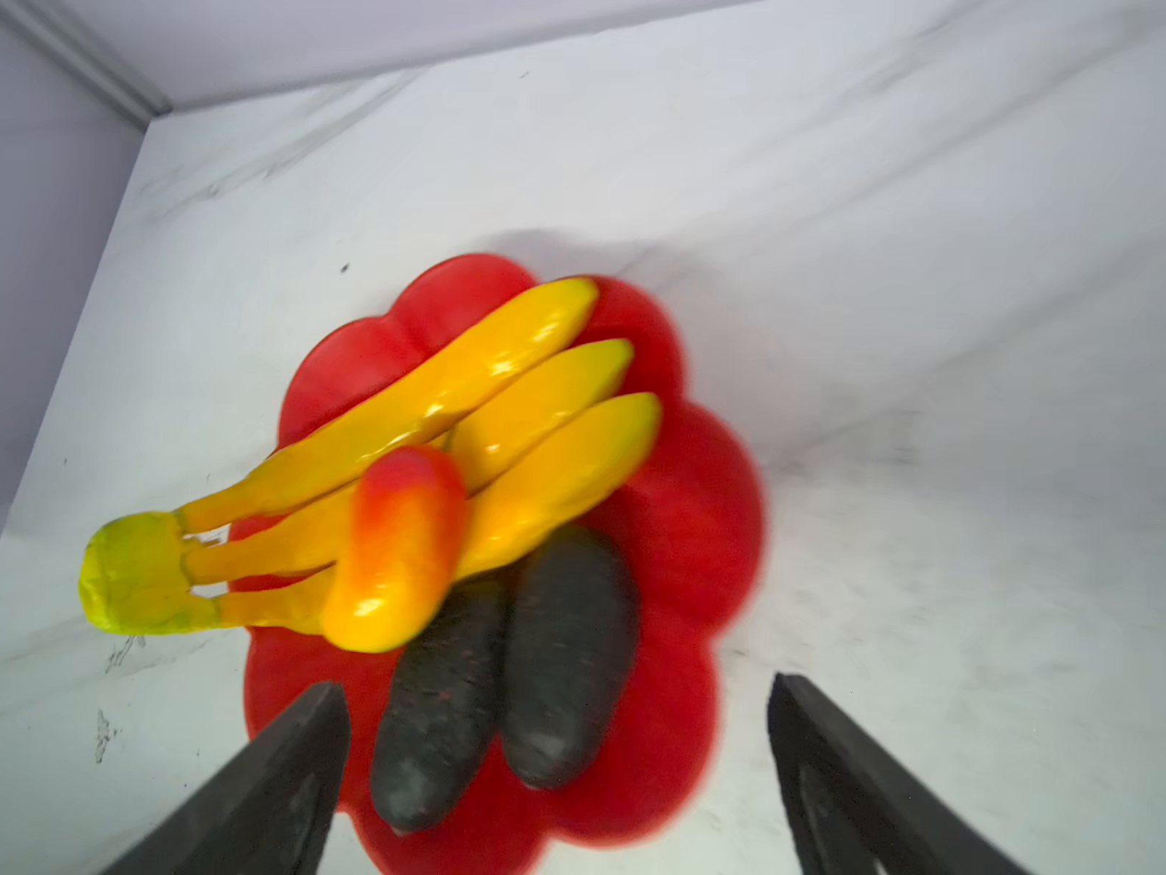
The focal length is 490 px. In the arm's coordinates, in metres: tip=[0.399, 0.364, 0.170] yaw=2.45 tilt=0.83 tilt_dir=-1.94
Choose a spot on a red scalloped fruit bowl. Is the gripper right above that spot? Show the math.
Red scalloped fruit bowl: at (682, 520)
Spot straight below the gripper: (643, 642)
Gap right in the image ≈ 0.019 m
Gap up in the image ≈ 0.046 m
Image right, in the arm's axes = (cos(yaw), sin(yaw)) = (cos(2.45), sin(2.45)) = (-0.770, 0.638)
Image up, in the arm's axes = (-sin(yaw), cos(yaw)) = (-0.638, -0.770)
Move = gap right × image right + gap up × image up = 0.019 × (-0.770, 0.638) + 0.046 × (-0.638, -0.770) = (-0.044, -0.023) m
Target = tip + move = (0.399, 0.364) + (-0.044, -0.023) = (0.355, 0.341) m
Distance to move = √((-0.044)² + (-0.023)²) = 0.050 m
Lined up (within 0.02 m)? 0.050 ≥ 0.02, so no
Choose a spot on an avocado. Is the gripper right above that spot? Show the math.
Avocado: at (570, 639)
Spot straight below the gripper: (643, 642)
Gap right in the image ≈ -0.024 m
Gap up in the image ≈ 0.002 m
Image right, in the arm's axes = (cos(yaw), sin(yaw)) = (cos(2.45), sin(2.45)) = (-0.770, 0.638)
Image up, in the arm's axes = (-sin(yaw), cos(yaw)) = (-0.638, -0.770)
Move = gap right × image right + gap up × image up = -0.024 × (-0.770, 0.638) + 0.002 × (-0.638, -0.770) = (0.017, -0.017) m
Target = tip + move = (0.399, 0.364) + (0.017, -0.017) = (0.416, 0.347) m
Distance to move = √(0.017² + (-0.017)²) = 0.024 m
Lined up (within 0.02 m)? 0.024 ≥ 0.02, so no
